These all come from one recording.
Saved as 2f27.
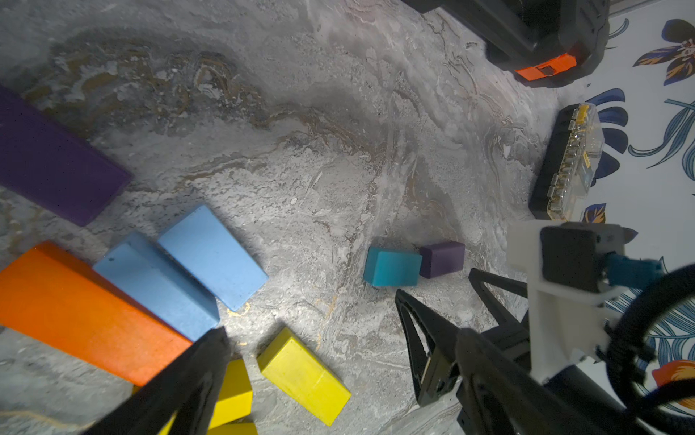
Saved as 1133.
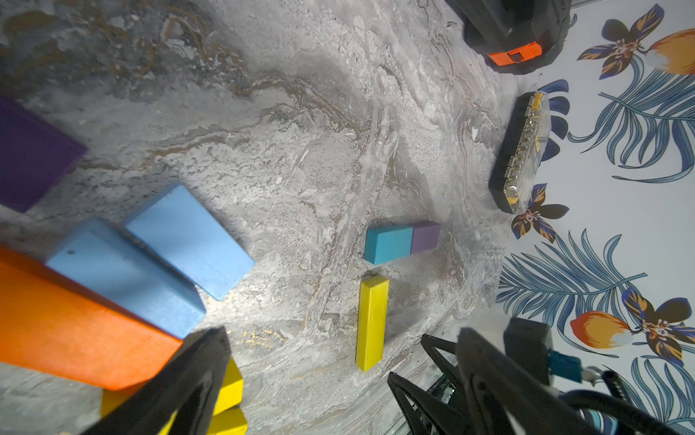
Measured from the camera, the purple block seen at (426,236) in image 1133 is 28cm away.
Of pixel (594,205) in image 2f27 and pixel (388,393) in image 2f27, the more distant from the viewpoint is pixel (594,205) in image 2f27.
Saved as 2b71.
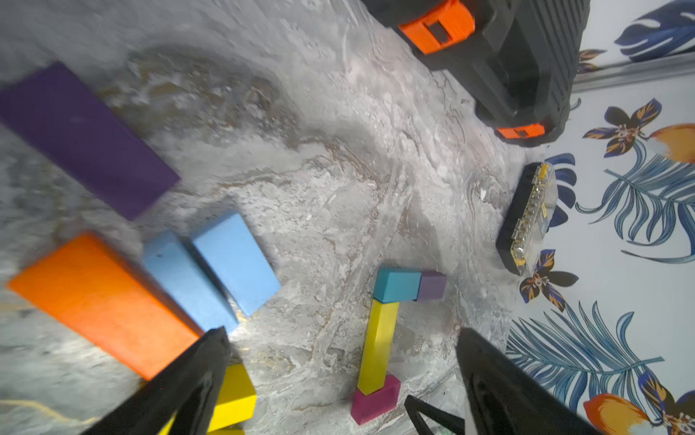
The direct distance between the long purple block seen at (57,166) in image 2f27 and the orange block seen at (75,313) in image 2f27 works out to 6cm.
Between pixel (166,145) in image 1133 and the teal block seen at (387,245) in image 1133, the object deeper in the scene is the teal block seen at (387,245) in image 1133.
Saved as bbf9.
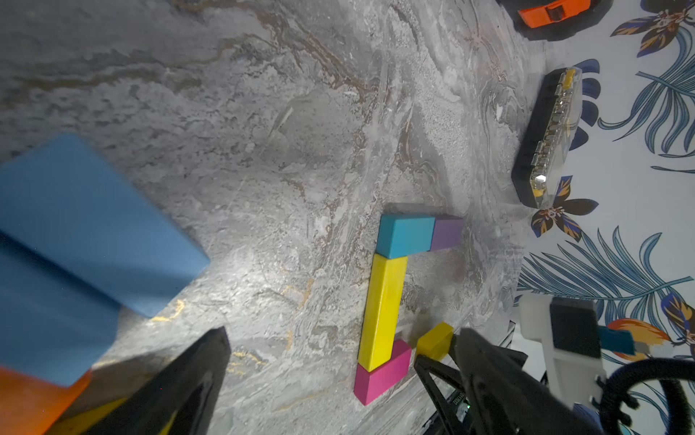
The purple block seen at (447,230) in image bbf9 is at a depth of 24cm.
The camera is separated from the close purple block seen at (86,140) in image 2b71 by 10cm.
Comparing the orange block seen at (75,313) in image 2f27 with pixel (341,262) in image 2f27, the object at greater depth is pixel (341,262) in image 2f27.
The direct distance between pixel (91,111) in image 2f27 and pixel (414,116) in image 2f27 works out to 23cm.
